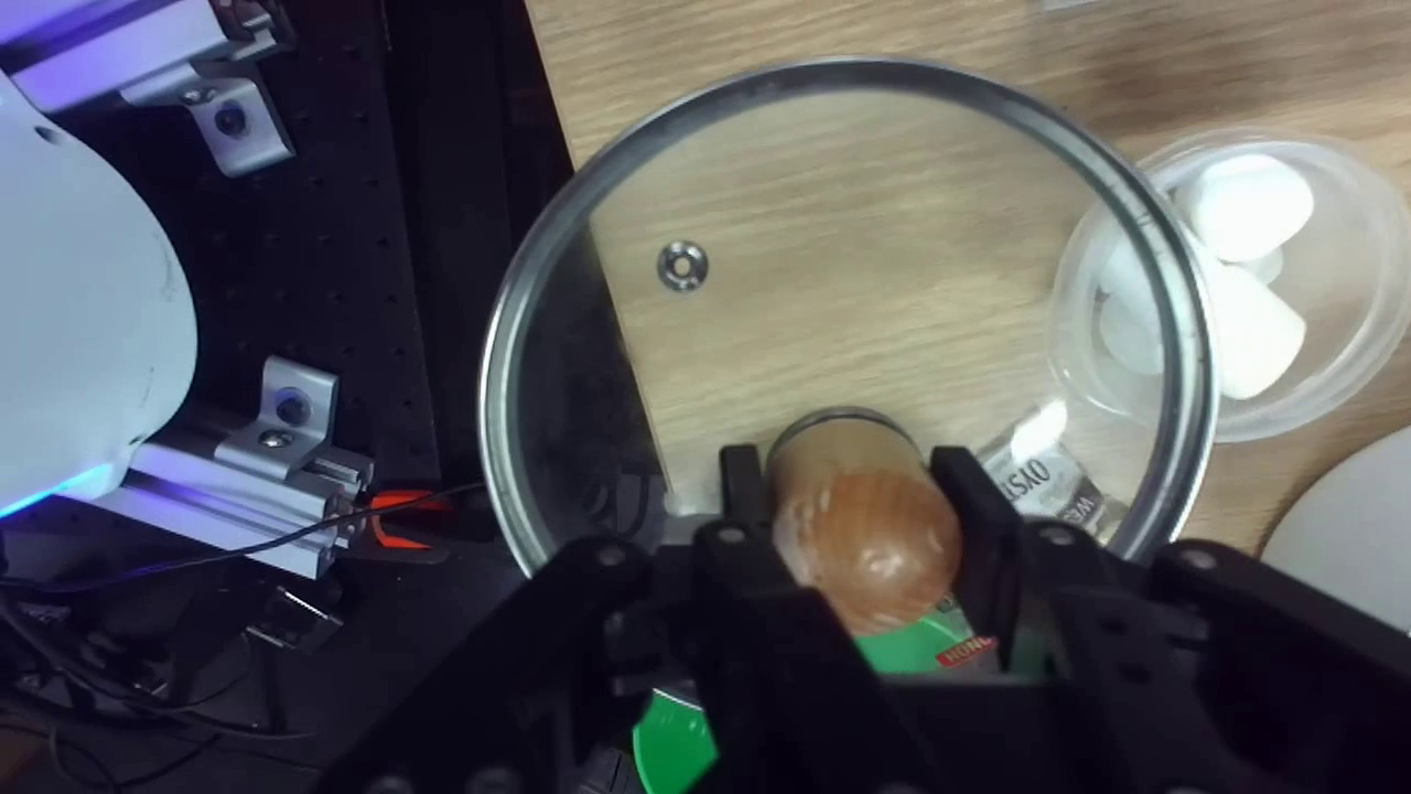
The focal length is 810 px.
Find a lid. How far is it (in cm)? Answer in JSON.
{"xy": [786, 263], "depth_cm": 32.7}
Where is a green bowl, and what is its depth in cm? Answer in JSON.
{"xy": [674, 746], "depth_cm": 36.2}
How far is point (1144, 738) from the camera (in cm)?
7.6
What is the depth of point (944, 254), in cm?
31.8
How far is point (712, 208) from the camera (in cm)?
32.3
